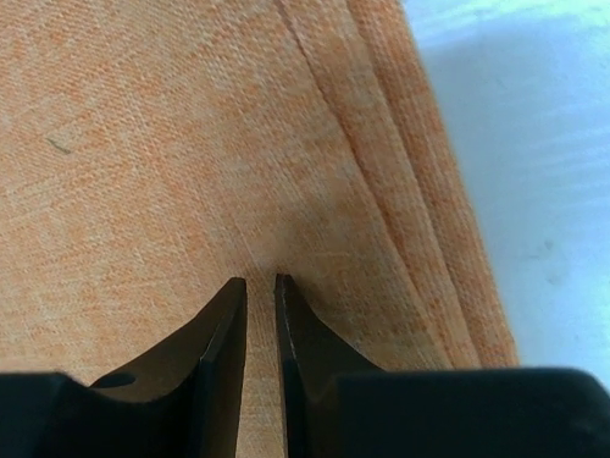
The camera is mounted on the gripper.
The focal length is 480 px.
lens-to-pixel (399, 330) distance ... 12.8 cm.
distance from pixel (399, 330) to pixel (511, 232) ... 3.8 cm.
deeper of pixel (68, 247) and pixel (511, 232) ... Pixel (68, 247).
